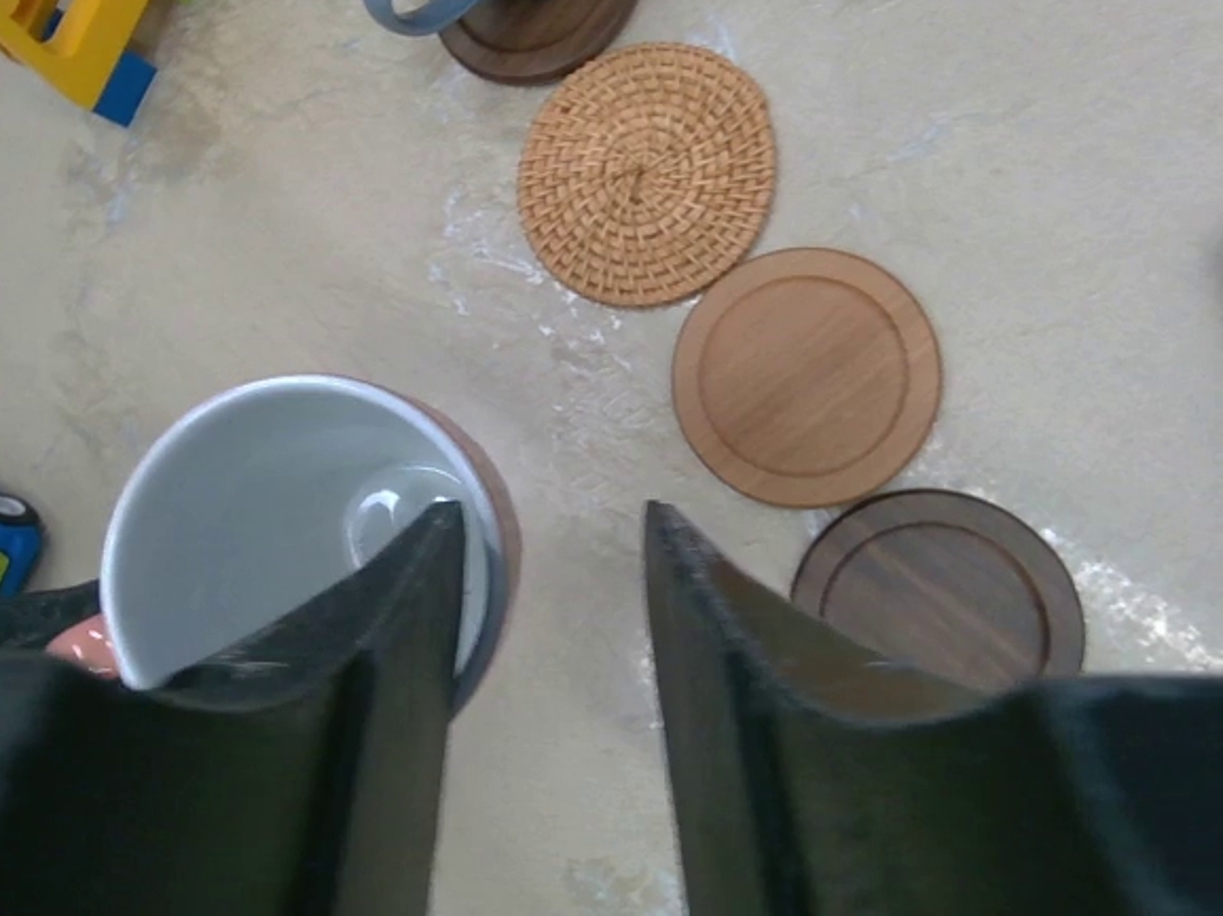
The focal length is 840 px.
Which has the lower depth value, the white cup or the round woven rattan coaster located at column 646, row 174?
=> white cup
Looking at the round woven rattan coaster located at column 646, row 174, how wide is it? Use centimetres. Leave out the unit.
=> 9.6
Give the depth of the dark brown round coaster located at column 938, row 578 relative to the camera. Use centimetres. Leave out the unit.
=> 27.0
